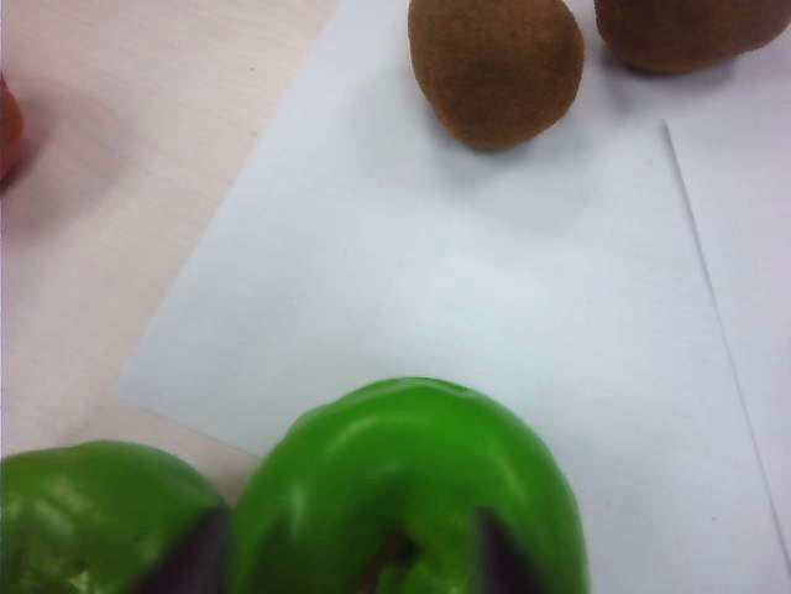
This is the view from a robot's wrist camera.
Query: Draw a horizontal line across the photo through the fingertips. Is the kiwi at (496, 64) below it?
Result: no
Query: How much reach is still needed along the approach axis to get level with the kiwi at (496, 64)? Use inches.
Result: 5.3 in
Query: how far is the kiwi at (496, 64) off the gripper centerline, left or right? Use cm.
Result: right: 3.7 cm
